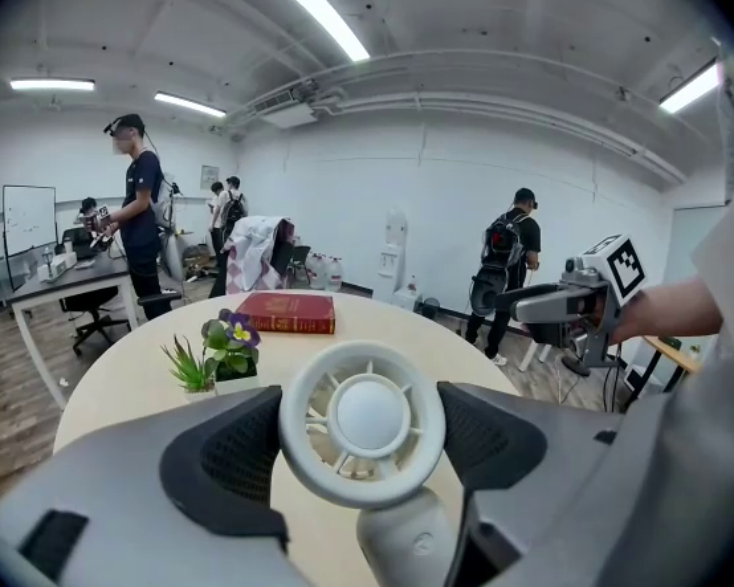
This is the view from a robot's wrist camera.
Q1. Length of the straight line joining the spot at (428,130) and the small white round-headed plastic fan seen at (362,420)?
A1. 3.38 m

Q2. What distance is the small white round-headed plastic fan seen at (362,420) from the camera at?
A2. 0.07 m

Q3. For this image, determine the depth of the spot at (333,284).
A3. 3.17 m

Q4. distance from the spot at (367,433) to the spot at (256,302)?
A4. 0.59 m

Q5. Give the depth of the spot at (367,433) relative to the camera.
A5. 0.07 m

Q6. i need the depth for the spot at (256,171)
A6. 3.62 m

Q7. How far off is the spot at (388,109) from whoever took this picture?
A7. 2.41 m

